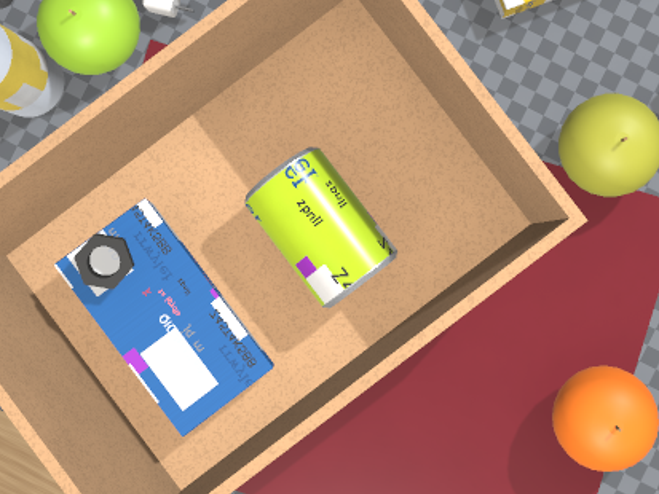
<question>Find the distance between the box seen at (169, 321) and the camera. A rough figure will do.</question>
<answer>77 cm</answer>
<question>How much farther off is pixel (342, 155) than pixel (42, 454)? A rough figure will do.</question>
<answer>16 cm</answer>
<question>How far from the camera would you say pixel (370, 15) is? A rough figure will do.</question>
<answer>80 cm</answer>
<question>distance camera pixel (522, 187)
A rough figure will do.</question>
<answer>71 cm</answer>
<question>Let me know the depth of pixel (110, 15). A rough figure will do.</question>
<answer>75 cm</answer>
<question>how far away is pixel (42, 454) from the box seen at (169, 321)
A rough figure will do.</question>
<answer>16 cm</answer>
